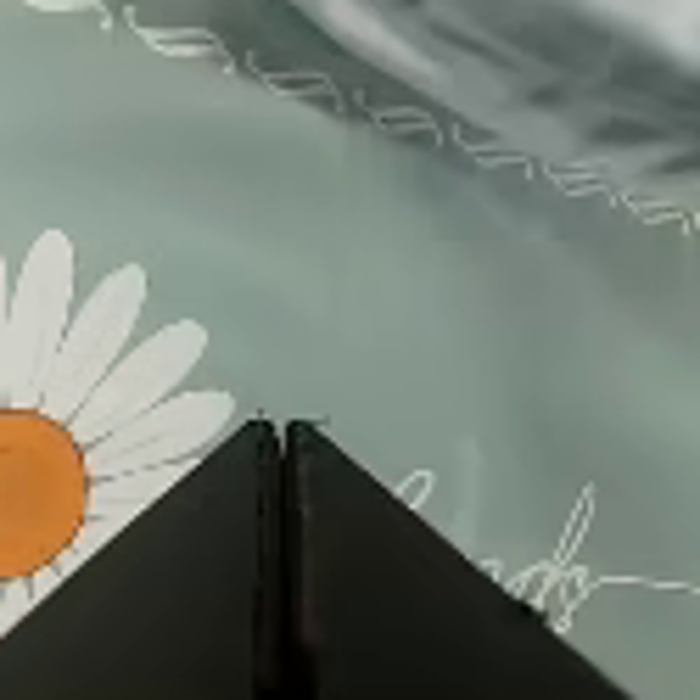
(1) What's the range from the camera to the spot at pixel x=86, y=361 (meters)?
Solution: I'd say 0.31 m.
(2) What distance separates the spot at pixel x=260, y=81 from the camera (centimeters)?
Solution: Looks like 34 cm.
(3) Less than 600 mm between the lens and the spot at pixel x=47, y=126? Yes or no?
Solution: yes
